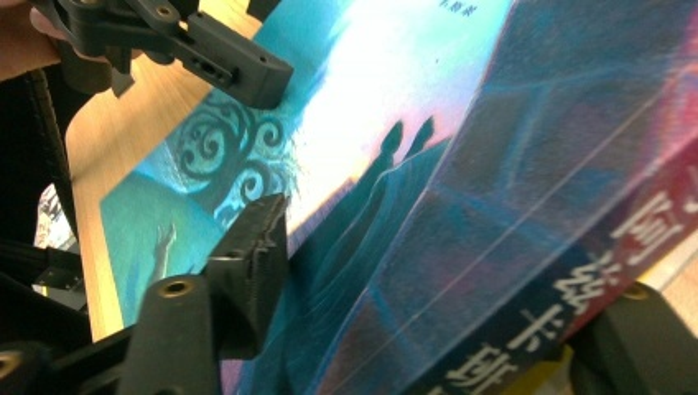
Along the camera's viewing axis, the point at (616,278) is 6.4 cm out.
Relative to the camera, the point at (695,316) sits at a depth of 9.7 cm.
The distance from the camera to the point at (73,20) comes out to 12.7 cm.
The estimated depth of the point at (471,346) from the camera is 6.5 cm.
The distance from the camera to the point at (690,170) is 6.0 cm.
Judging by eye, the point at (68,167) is 28.7 cm from the camera.
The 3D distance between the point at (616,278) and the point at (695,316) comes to 6.0 cm.
